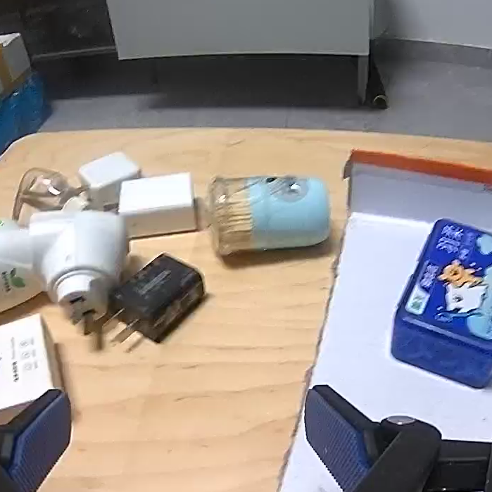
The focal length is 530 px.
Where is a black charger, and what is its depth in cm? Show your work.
Pixel: (158, 296)
Endpoints: (114, 337), (188, 265)
Size in the image = sqrt((188 - 114)**2 + (337 - 265)**2) = 103 px
Physical size ~ 5.9 cm
Depth = focal length * physical size / size in the image = 530 * 5.9 / 103 = 30.4 cm
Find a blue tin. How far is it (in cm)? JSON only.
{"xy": [457, 300], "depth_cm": 23.8}
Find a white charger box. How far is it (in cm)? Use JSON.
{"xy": [3, 374], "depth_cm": 25.5}
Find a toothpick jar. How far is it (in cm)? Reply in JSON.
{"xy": [271, 215], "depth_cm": 30.6}
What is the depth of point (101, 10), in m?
1.284
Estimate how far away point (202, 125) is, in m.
1.277
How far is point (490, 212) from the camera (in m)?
0.304
